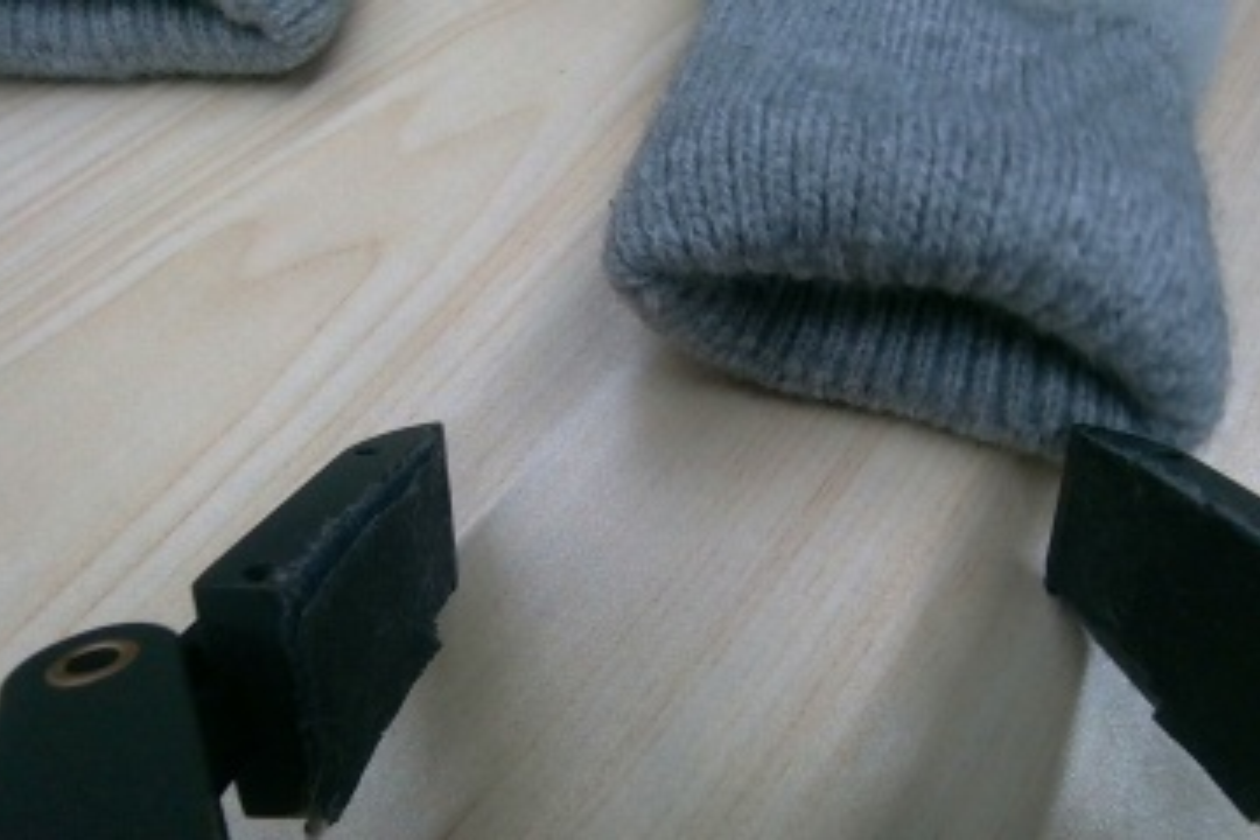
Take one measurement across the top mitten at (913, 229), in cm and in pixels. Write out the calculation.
True size ≈ 7.2 cm
Endpoints: (610, 229), (1209, 229)
Size in the image = 1209 − 610 = 599 px
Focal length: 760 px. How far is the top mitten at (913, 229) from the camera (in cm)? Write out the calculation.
Depth = focal length × true size ÷ size in the image = 760 × 7.2 ÷ 599 = 9.1 cm
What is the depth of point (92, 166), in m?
0.142
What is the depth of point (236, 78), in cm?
15.3
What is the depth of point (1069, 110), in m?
0.094
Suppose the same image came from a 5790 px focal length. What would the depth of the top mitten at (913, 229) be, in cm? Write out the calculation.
Depth = focal length × true size ÷ size in the image = 5790 × 7.2 ÷ 599 = 69.6 cm
